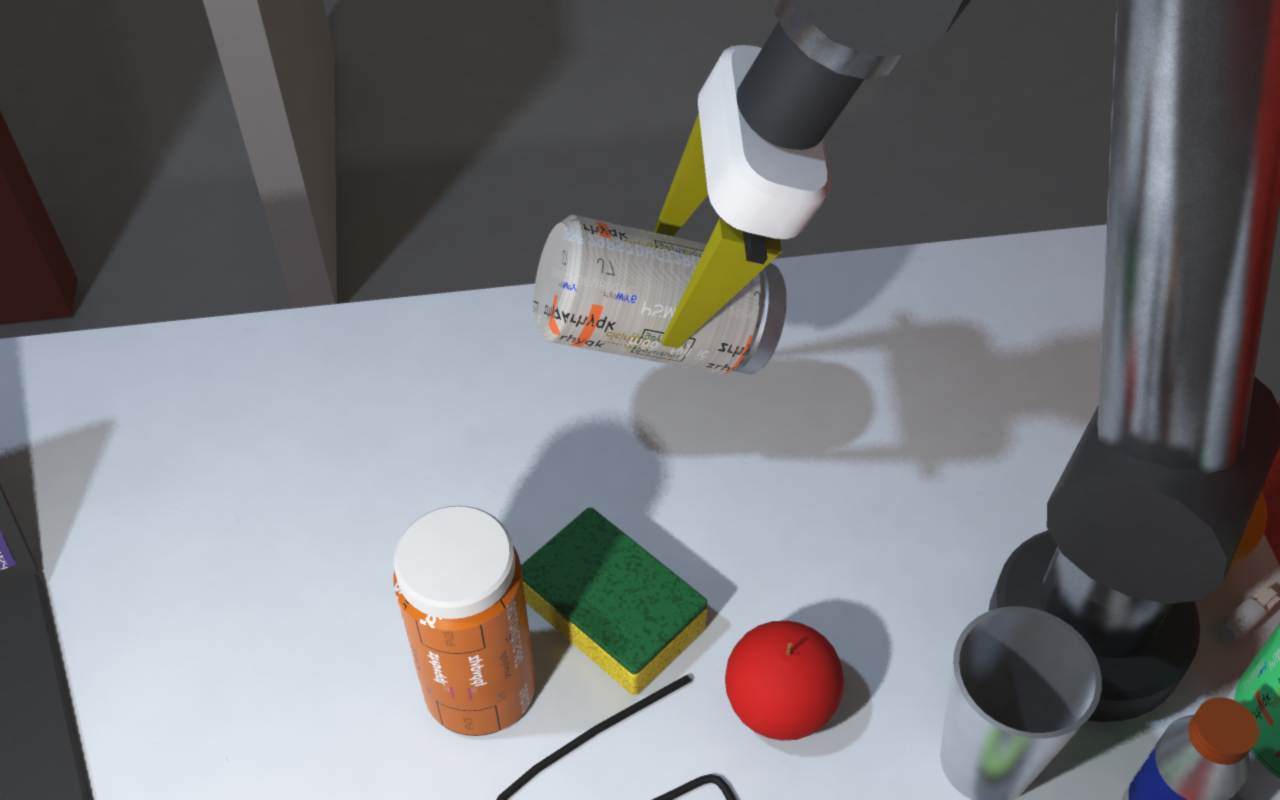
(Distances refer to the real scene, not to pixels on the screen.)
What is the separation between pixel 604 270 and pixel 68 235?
1.484 meters

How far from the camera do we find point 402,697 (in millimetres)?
829

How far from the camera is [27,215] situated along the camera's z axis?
179.6cm

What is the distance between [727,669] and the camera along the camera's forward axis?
79.7cm

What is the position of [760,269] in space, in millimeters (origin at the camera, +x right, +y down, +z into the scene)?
(64, -69, 751)

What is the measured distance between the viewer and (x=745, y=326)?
2.718 feet

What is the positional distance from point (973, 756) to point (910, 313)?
369 millimetres

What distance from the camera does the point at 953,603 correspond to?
2.845ft

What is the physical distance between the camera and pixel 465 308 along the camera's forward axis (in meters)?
1.019

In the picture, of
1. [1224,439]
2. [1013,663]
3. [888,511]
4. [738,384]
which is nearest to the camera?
[1224,439]

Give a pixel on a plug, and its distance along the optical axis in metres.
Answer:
[1249,614], 0.847 metres

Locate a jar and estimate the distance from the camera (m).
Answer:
(641, 298), 0.805 m

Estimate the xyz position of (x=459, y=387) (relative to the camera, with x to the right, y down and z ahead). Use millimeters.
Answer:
(-124, -9, 973)

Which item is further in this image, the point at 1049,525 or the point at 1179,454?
the point at 1049,525

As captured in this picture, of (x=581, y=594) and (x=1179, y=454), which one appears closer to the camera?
(x=1179, y=454)

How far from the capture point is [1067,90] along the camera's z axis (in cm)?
222.7

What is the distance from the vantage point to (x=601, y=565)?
84.6 centimetres

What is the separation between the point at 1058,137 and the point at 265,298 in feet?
3.953

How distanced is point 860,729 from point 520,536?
24.3 cm
